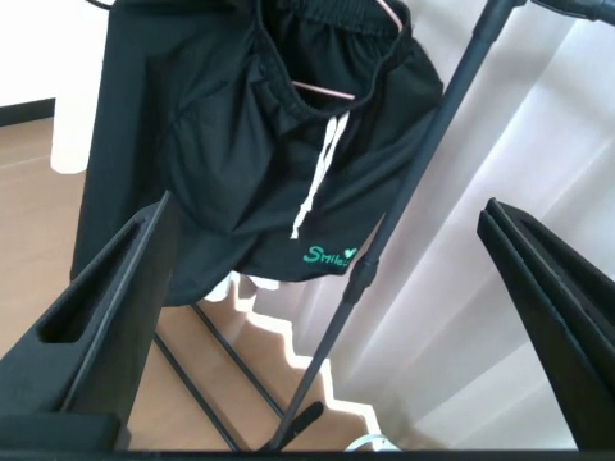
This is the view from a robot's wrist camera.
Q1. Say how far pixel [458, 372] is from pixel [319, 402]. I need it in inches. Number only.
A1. 18.5

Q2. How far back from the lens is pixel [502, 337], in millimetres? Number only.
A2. 825

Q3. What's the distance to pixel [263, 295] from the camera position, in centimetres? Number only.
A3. 147.2

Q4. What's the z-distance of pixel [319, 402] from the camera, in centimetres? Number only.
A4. 125.3

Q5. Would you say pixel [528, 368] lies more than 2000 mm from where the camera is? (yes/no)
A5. no

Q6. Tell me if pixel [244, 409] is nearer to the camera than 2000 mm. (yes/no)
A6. yes

